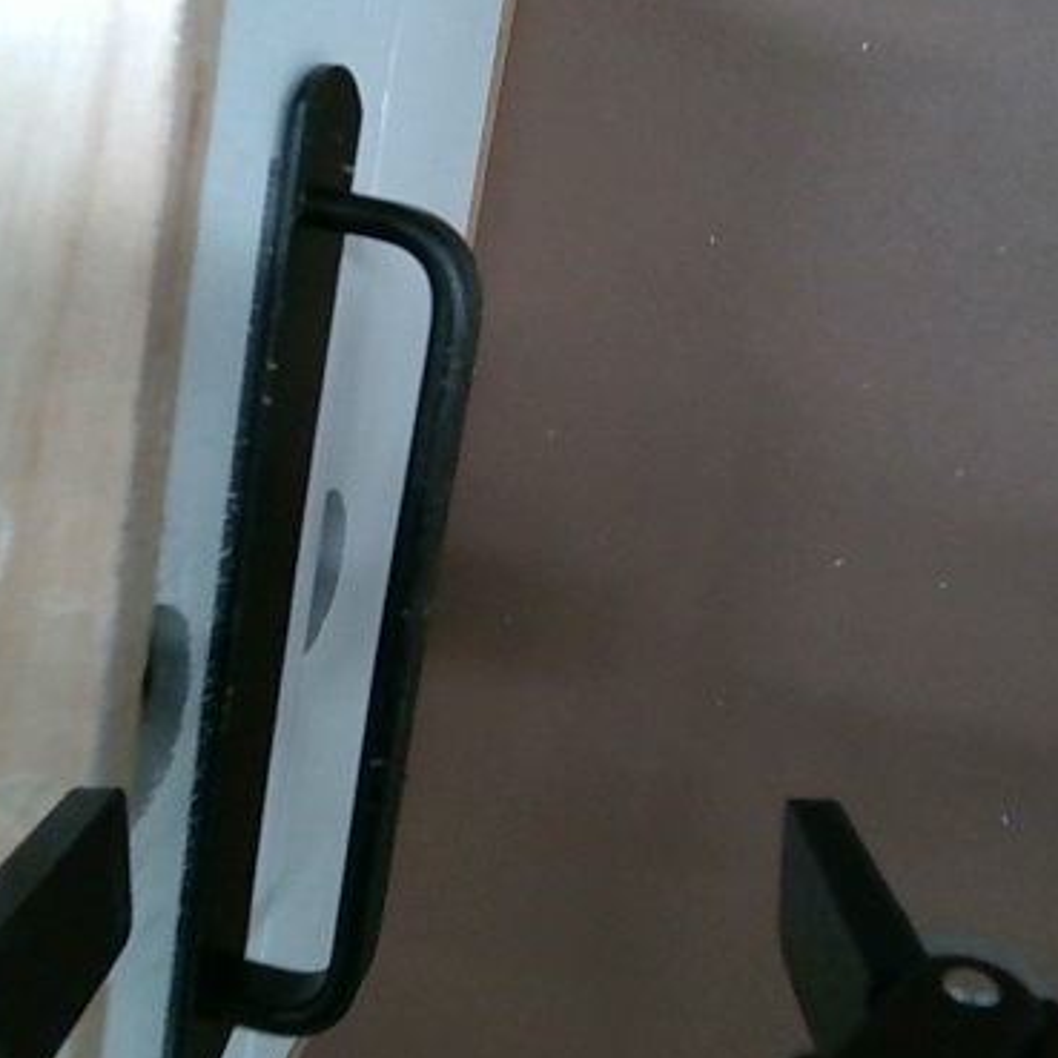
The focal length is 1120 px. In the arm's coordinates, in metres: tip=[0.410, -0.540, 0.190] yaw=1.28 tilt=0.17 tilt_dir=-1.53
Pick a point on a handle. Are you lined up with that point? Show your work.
Handle: at (420, 577)
Spot straight below the gripper: (594, 545)
Gap right in the picture ≈ -0.013 m
Gap up in the picture ≈ 0.035 m (measured parallel to the ground, though from here the point appears below the landing spot)
Picture right, in the arm's axes = (cos(yaw), sin(yaw)) = (cos(1.28), sin(1.28)) = (0.287, 0.958)
Picture up, in the arm's axes = (-sin(yaw), cos(yaw)) = (-0.958, 0.287)
Move = gap right × picture right + gap up × picture up = -0.013 × (0.287, 0.958) + 0.035 × (-0.958, 0.287) = (-0.037, -0.002) m
New position = tip + move = (0.410, -0.540) + (-0.037, -0.002) = (0.373, -0.542) m
Length of the move = √((-0.037)² + (-0.002)²) = 0.037 m
Lined up (within 0.02 m)? 0.037 ≥ 0.02, so no
